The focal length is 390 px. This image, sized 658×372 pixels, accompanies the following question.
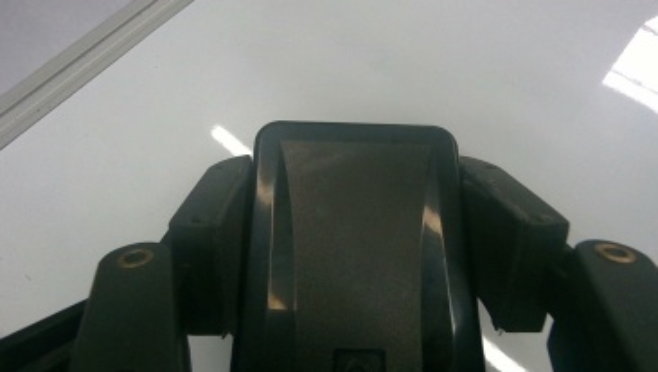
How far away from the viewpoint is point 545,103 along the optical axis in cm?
14.1

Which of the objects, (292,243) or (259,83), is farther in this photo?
(259,83)

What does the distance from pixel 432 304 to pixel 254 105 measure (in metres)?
0.098

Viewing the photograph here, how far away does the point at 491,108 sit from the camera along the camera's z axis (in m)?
0.140

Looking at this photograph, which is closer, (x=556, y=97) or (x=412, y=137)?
(x=412, y=137)

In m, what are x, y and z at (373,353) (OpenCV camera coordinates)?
(0.008, 0.030, 0.070)

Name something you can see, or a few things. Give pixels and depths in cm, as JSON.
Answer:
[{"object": "black eraser", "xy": [356, 245], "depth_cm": 7.9}]

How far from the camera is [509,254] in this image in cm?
7.4

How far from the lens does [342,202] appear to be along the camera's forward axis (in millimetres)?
83

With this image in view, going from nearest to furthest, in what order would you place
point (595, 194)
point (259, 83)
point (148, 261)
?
point (148, 261) < point (595, 194) < point (259, 83)

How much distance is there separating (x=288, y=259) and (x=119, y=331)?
33 mm

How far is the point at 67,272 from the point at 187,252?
0.073m

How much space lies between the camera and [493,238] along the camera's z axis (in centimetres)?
7.9

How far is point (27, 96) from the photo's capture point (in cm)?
14.6

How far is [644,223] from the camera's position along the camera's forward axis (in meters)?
0.122

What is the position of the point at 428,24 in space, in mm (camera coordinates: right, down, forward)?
(40, -65, 158)

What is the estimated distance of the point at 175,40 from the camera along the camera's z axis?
15.8cm
